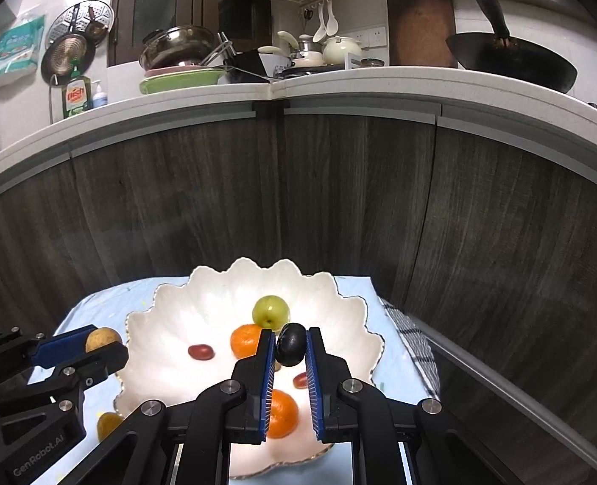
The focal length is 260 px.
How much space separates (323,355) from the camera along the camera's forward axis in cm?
9.3

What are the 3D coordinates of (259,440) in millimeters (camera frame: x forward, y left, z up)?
(60, 11, -58)

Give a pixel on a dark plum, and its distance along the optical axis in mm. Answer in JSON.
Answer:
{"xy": [291, 343], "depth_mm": 106}

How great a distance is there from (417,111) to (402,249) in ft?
0.693

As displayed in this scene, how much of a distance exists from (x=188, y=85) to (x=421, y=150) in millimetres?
693

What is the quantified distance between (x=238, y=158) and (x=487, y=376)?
0.635 m

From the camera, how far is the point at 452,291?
0.330 m

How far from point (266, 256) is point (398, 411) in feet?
2.123

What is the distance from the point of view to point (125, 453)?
0.041m

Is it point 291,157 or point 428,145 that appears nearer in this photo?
point 428,145

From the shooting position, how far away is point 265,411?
6.7 cm

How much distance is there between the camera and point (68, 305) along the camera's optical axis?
38.7 cm

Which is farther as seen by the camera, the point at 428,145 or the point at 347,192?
the point at 347,192

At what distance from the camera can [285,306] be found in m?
0.308

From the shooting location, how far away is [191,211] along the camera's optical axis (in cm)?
52.1

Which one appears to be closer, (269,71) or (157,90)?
(157,90)

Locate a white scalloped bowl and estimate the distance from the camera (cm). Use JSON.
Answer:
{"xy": [167, 315], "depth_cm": 29.6}

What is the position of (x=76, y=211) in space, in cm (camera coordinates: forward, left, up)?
(35.8, 41.5, 7.1)

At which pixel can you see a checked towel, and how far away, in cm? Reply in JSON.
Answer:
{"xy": [413, 344], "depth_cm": 30.0}

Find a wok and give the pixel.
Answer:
(510,67)

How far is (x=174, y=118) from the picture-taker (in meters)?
0.424
